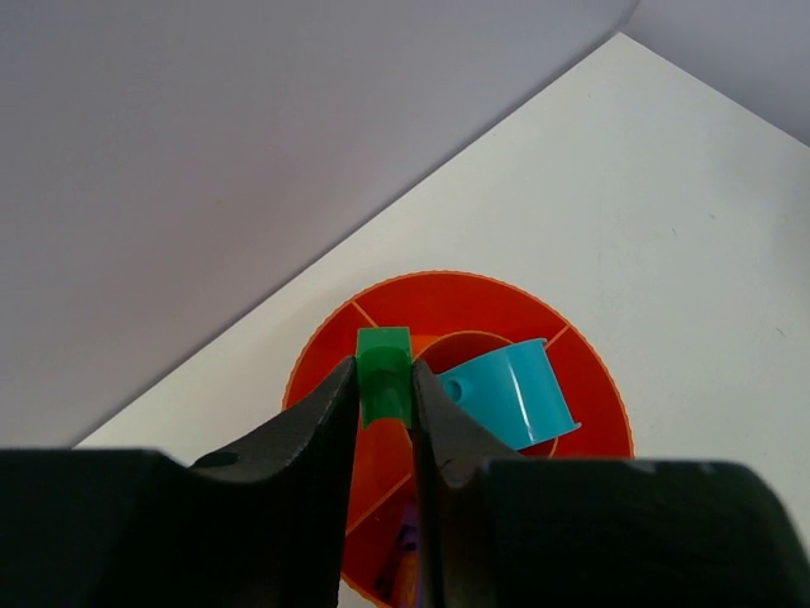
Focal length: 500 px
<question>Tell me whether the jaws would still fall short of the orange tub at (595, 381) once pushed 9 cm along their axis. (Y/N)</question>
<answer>N</answer>
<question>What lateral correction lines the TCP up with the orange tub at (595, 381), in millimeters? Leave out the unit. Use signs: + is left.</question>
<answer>-96</answer>
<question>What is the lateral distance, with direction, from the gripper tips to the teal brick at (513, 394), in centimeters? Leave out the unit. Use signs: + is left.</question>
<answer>-4.1</answer>
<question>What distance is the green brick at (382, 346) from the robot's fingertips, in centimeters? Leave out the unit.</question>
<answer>1.2</answer>
